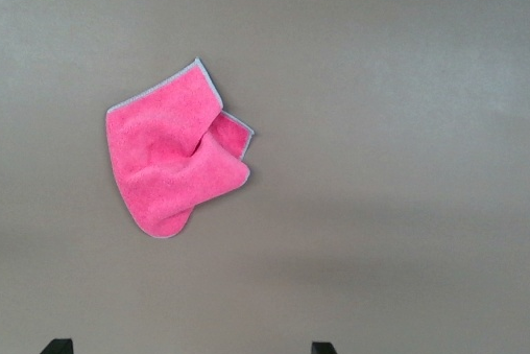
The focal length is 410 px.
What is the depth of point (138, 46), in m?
0.517
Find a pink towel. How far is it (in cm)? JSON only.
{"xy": [176, 148], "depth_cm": 53.8}
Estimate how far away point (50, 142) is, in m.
0.537
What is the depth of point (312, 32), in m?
0.522
